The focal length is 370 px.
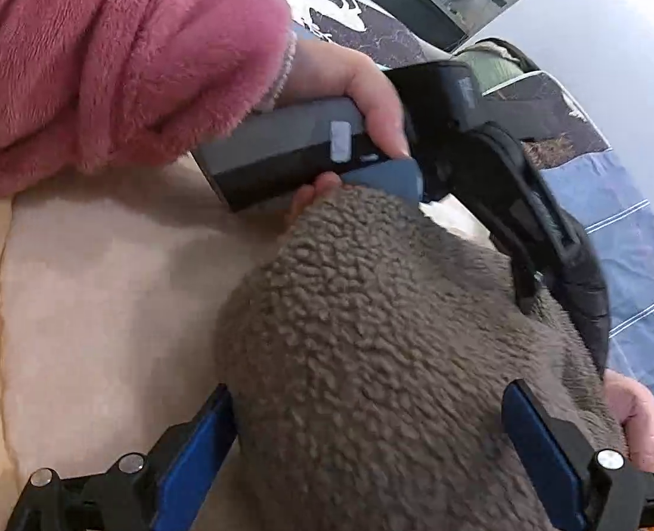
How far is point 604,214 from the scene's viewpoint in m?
0.840

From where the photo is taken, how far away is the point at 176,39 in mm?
95

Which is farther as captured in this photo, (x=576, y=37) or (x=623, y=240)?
(x=576, y=37)

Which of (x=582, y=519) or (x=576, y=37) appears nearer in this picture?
(x=582, y=519)

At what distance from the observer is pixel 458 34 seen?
2.500m

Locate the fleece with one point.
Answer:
(380, 376)

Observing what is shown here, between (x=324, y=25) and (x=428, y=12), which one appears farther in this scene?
(x=428, y=12)

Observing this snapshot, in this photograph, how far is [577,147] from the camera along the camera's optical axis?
0.937 metres

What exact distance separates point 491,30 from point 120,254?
1889 millimetres

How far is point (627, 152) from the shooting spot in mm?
905

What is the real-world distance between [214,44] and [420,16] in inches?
121.12

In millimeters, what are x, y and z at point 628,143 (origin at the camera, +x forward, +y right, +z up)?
(905, 1019, 454)

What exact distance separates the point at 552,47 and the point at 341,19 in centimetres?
116.7

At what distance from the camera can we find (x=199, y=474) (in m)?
0.081

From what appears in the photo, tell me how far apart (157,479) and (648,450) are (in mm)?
433

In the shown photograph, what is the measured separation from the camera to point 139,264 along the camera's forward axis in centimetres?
14.3

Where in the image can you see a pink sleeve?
[52,49]

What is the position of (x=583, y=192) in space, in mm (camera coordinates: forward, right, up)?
(877, 744, 232)

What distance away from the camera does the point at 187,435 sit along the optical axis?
8.4 centimetres
